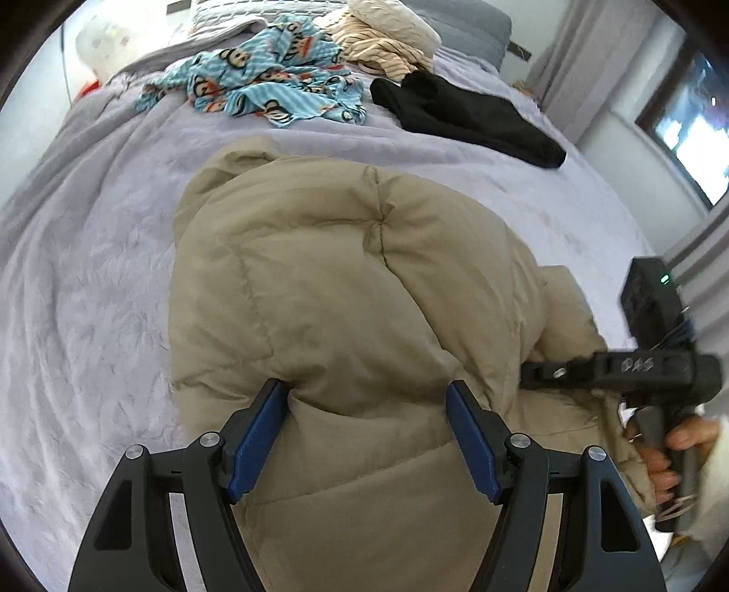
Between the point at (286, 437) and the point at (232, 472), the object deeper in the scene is the point at (286, 437).
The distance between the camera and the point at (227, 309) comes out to 11.2 cm.
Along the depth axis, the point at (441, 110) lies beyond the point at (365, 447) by 31.1 cm.
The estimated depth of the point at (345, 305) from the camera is 10.9 cm.
